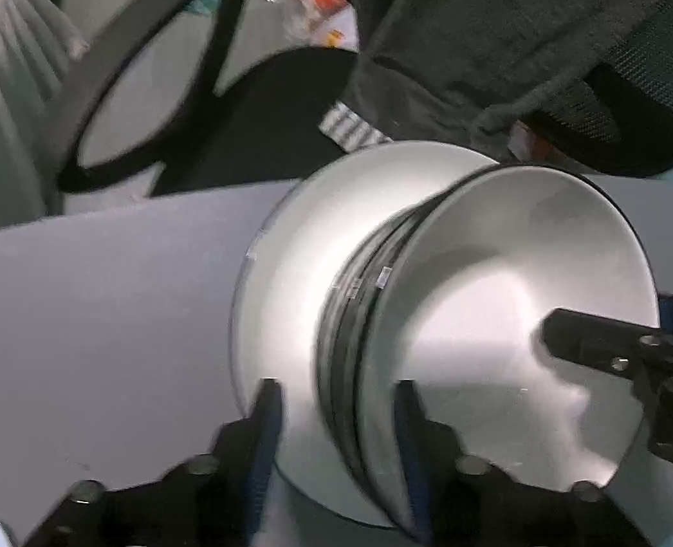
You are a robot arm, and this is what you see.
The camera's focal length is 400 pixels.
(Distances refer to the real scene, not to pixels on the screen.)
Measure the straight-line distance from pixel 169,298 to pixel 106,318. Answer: About 1.4 inches
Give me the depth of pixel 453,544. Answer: About 2.4 inches
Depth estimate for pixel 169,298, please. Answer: About 7.0 inches
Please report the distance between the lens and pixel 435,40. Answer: About 13.4 inches
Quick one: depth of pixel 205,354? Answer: About 7.0 inches
